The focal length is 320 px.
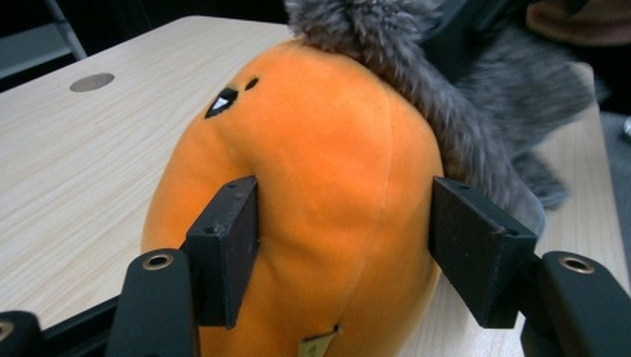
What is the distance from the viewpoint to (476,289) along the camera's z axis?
73mm

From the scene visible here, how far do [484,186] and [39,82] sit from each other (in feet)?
1.657

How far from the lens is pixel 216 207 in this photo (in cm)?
7.8

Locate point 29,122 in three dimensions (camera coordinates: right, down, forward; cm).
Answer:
(-29.2, -5.7, 32.6)

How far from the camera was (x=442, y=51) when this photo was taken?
0.407ft

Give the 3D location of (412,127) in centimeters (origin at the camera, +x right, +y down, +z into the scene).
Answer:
(3.1, -1.7, 10.3)

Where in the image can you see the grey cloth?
[476, 112]

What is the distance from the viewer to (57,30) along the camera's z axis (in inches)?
63.40

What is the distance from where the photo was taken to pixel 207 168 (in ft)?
0.330

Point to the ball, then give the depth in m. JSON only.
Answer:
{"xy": [328, 194], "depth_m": 0.081}

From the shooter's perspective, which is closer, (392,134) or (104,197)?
(392,134)

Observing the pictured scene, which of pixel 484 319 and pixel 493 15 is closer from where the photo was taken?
pixel 484 319

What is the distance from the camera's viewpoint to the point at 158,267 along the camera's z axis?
64mm

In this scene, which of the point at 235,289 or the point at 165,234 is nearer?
the point at 235,289

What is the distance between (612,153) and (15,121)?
65.24 inches

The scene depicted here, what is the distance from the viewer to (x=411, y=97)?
0.112 meters

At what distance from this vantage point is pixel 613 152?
119.7 cm

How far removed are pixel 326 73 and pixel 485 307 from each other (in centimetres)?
8.0

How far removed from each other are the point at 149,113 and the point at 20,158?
0.112 m
